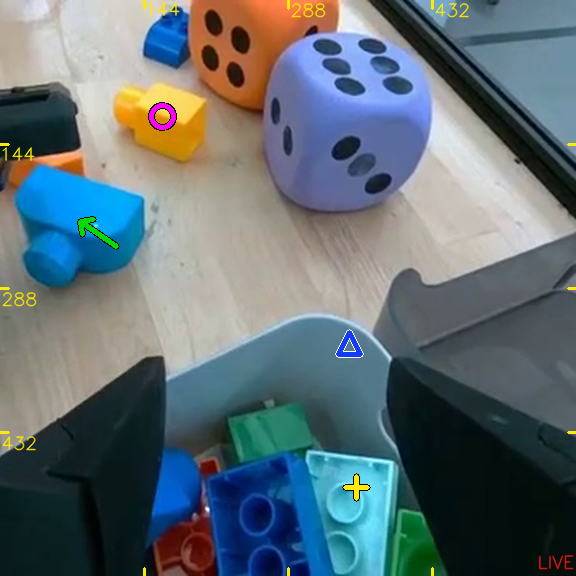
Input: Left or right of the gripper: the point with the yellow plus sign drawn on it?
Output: Right
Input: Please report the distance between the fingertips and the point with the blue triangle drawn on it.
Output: 8.9 cm
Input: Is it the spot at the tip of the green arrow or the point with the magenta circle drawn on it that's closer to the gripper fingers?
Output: The spot at the tip of the green arrow
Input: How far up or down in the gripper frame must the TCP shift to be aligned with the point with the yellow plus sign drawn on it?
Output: 6.7 cm down
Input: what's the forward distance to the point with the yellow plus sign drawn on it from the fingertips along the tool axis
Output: 4.4 cm
